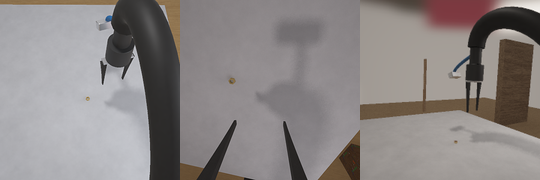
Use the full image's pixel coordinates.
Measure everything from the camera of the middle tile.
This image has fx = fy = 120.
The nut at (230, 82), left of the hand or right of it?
Left.
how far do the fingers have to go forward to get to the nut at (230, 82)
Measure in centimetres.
About 12 centimetres.
